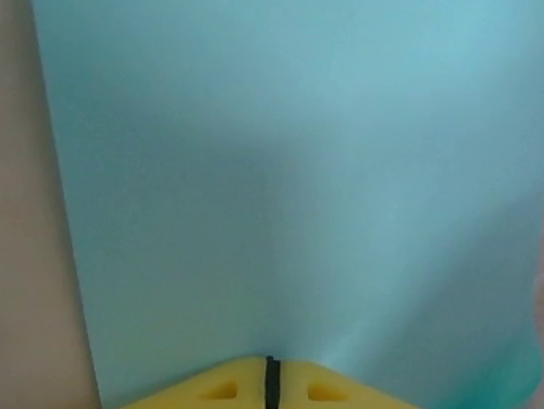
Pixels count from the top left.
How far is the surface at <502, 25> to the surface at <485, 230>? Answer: Approximately 3.8 centimeters.
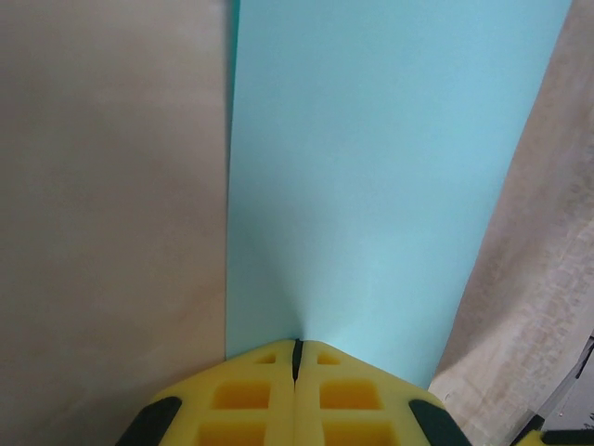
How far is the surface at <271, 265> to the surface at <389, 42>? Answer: Approximately 4.9 centimeters.
